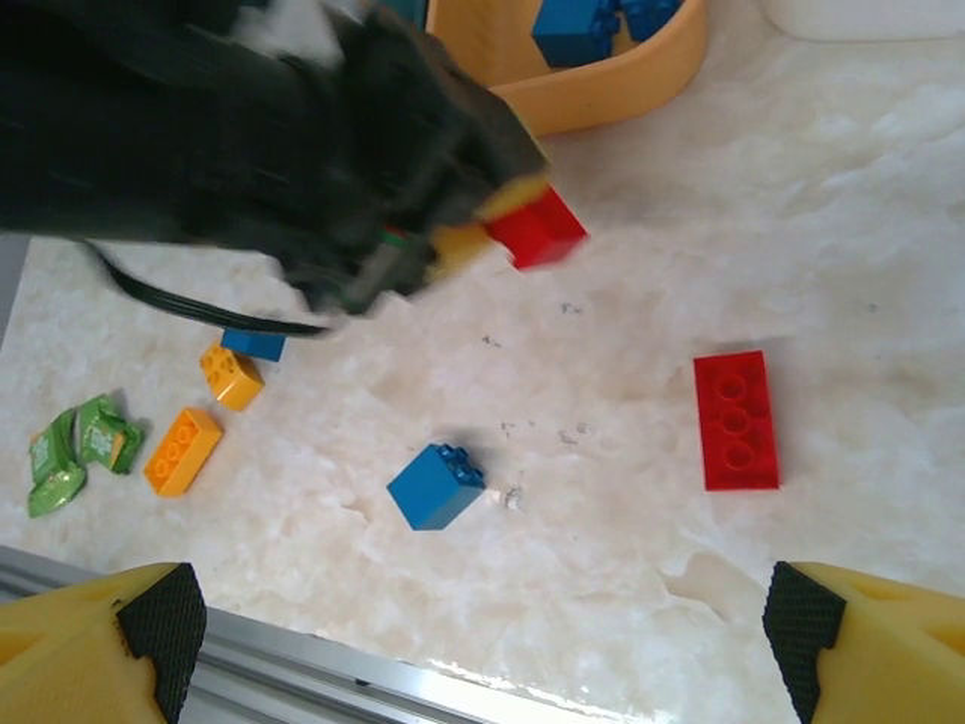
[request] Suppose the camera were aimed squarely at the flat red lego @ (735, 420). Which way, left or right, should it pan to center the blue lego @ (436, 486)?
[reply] left
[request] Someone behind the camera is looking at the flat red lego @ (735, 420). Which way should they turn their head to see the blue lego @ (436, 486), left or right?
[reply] left
